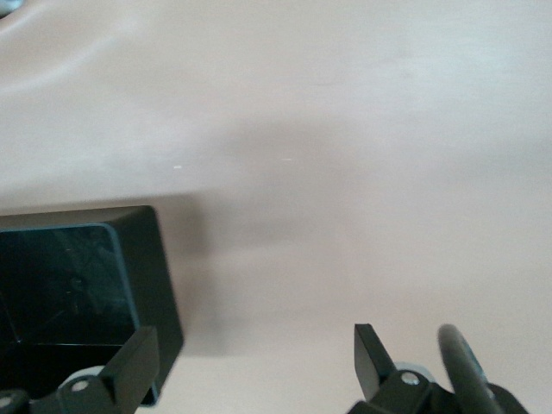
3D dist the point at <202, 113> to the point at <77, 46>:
0.181 m
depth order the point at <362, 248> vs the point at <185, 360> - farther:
The point at <185, 360>
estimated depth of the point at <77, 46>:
0.414 m
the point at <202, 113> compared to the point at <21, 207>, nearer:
The point at <202, 113>
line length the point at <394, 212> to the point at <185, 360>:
0.389 m
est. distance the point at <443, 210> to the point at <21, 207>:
0.589 m
